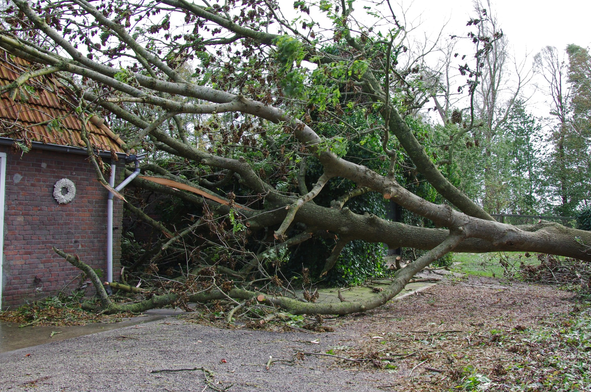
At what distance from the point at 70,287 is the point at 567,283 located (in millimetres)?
9108

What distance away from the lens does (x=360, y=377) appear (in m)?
4.21

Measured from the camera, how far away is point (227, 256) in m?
7.55

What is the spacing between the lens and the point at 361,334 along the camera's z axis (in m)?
5.91

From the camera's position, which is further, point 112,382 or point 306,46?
point 306,46

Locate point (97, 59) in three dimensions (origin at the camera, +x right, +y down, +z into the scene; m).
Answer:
(-3.26, -2.26, 8.54)

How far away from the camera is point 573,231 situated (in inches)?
348

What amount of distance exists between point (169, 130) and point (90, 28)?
2.15 metres

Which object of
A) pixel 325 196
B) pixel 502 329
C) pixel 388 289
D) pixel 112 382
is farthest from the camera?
pixel 325 196

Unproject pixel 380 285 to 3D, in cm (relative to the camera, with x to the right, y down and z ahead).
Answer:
(170, 176, 990)

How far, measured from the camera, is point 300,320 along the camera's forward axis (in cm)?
637

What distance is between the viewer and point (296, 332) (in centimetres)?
598

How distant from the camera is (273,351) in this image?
16.3ft

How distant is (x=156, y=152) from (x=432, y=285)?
628cm

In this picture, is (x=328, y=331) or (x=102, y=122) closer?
(x=328, y=331)

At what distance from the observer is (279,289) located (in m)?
7.96

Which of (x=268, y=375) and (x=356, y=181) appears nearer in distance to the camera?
(x=268, y=375)

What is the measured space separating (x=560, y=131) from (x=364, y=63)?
29.2 meters

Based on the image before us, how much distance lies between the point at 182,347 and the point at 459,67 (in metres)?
5.50

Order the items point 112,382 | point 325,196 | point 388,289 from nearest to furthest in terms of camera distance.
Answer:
point 112,382 < point 388,289 < point 325,196

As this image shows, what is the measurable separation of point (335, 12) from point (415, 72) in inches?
64.2

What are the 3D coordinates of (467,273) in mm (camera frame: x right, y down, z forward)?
(4228, 1891, 12089)

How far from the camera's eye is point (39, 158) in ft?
24.7
